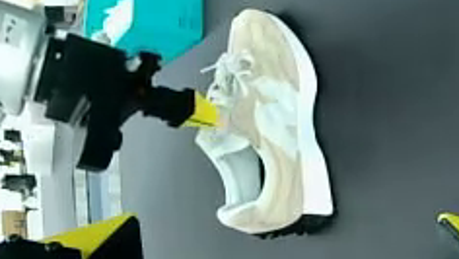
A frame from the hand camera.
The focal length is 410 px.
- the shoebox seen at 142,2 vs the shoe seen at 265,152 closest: The shoe
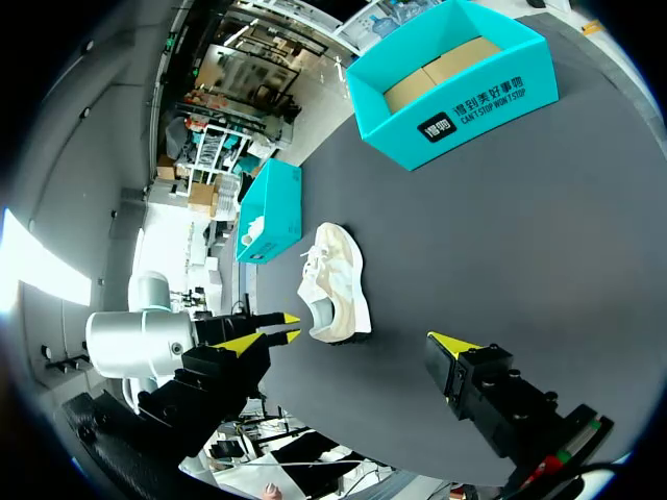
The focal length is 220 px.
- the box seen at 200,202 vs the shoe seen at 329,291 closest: The shoe
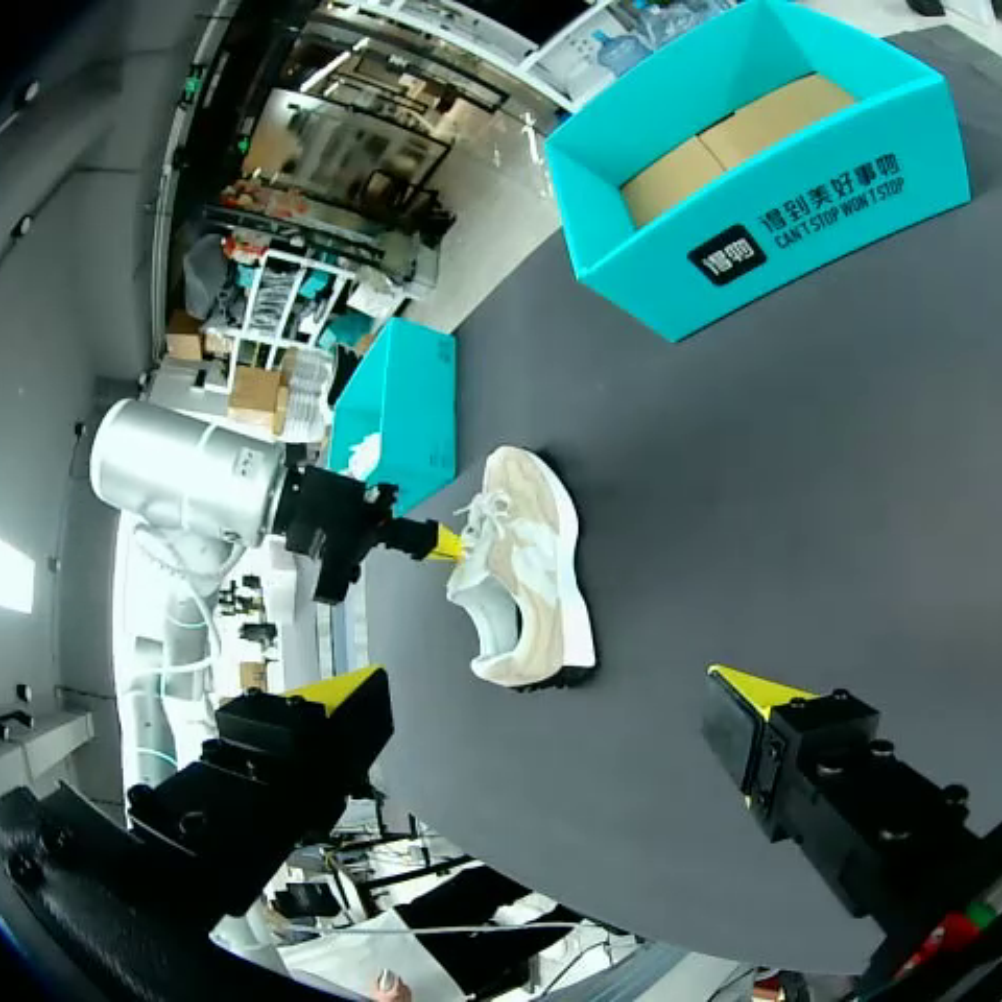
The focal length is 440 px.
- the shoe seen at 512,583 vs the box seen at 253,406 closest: The shoe
